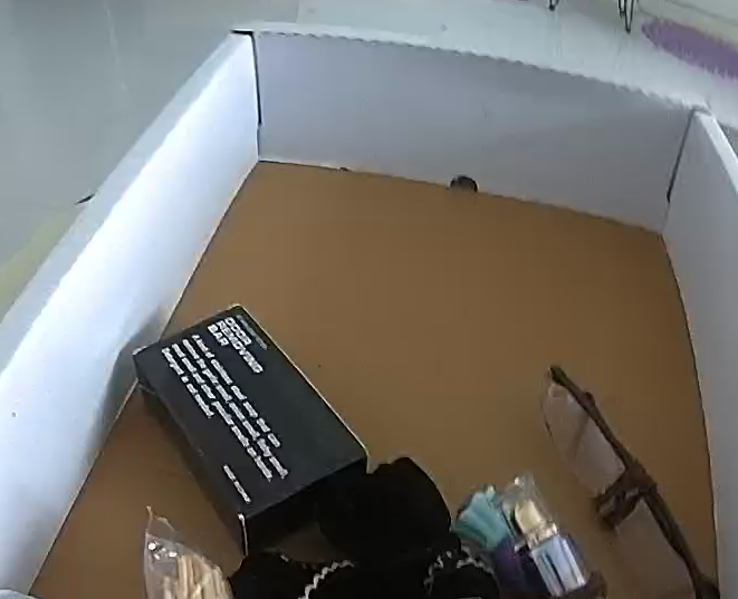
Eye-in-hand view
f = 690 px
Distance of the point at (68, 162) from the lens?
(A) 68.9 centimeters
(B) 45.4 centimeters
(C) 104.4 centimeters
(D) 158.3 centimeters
(D) 158.3 centimeters
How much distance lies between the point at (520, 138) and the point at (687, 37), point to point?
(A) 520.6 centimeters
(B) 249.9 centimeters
(B) 249.9 centimeters
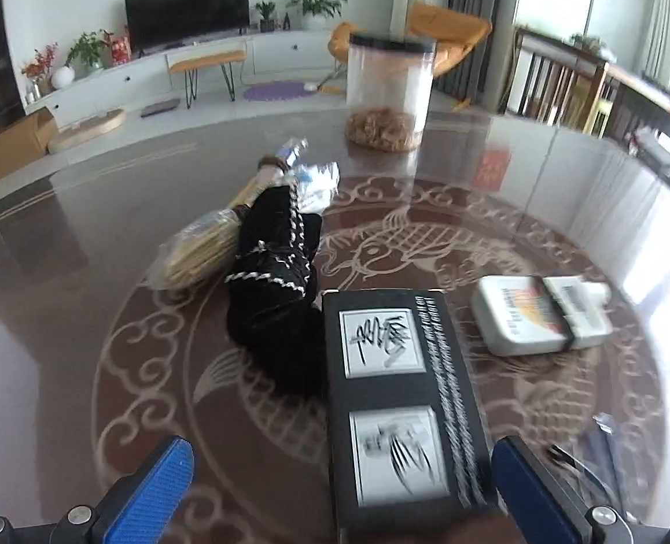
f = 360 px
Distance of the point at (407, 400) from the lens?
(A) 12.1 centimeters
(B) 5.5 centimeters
(A) 12.1 centimeters
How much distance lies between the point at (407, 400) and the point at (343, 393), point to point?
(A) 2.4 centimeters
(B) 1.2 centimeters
(A) 2.4 centimeters
